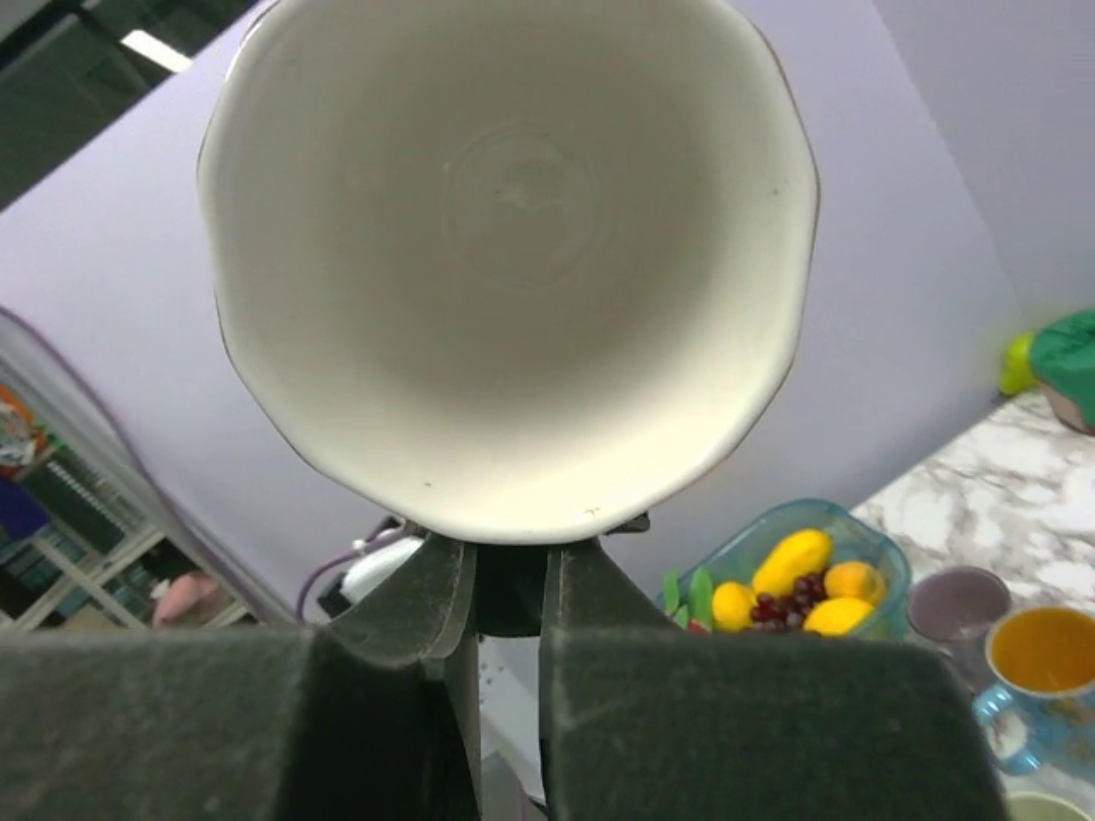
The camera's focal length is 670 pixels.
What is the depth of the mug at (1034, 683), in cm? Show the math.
Physical span ≈ 13.0 cm
Opposite edges: (1034, 609), (1034, 770)
Apparent span = 770 - 609 = 161 px
Depth = focal length * physical span / apparent span = 670 * 13.0 / 161 = 54.1 cm
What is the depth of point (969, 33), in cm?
70.7
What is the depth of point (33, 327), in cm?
74.6
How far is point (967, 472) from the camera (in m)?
0.854
